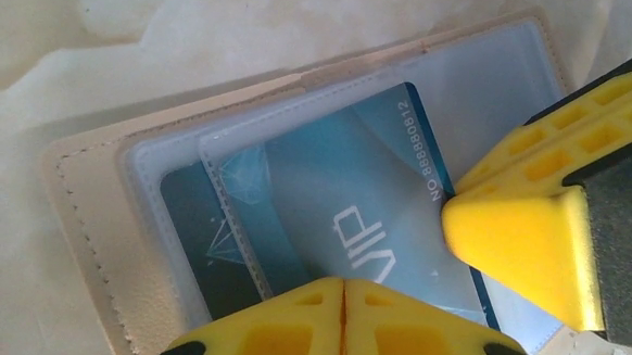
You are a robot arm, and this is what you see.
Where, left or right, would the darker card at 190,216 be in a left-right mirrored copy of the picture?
Right
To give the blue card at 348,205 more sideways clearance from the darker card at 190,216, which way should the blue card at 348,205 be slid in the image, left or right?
Right
